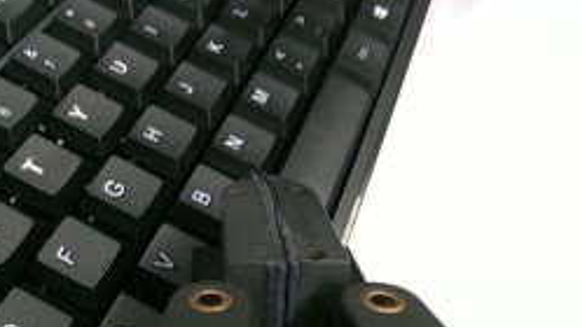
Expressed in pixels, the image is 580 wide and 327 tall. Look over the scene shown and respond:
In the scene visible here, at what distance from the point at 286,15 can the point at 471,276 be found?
0.332 ft

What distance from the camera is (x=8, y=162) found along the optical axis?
109mm

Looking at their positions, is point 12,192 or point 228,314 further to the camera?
point 12,192

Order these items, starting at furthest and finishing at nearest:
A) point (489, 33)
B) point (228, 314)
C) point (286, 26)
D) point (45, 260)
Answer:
1. point (489, 33)
2. point (286, 26)
3. point (45, 260)
4. point (228, 314)

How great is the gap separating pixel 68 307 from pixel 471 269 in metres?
0.113

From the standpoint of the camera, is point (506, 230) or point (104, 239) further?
point (506, 230)

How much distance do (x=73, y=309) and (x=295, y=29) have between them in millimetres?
109

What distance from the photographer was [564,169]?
192mm

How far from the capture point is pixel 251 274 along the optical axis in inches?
2.85

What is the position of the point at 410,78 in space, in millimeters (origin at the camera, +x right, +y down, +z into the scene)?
(43, -31, 195)

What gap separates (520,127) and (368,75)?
68 mm

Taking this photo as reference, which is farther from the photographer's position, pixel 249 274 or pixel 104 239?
pixel 104 239

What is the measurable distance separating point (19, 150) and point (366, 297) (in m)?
0.088

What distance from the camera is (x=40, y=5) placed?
0.459 feet

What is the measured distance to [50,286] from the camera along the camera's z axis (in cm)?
10.1

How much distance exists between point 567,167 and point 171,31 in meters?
0.145

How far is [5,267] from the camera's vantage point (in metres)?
0.098

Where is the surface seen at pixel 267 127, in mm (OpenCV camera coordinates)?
(-7, -10, 141)

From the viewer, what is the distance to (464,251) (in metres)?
0.158

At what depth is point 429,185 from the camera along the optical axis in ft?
0.553

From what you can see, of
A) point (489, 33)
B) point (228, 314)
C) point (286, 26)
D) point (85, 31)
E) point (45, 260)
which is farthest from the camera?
point (489, 33)

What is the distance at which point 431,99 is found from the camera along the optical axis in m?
0.192

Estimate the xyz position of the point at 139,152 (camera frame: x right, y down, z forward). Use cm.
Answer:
(-3.8, -0.3, 12.4)
